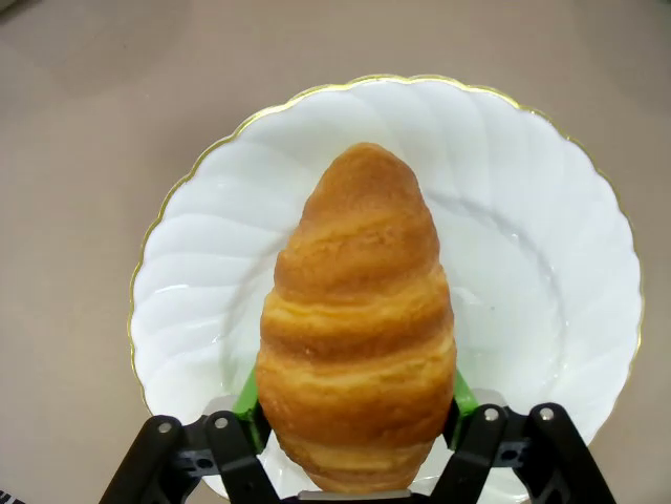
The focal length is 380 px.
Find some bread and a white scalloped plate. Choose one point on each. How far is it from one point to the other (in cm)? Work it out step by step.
Bread: pixel (358, 364), depth ≈ 10.1 cm
White scalloped plate: pixel (539, 257), depth ≈ 12.5 cm
Offset across the image ≈ 7.5 cm
Depth offset = 12.5 - 10.1 = 2.4 cm
Distance = √(offset across the image² + depth offset²) = √(7.5² + 2.4²) = 7.9 cm
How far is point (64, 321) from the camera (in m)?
0.16
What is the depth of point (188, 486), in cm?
9.3
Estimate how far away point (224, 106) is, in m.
0.13
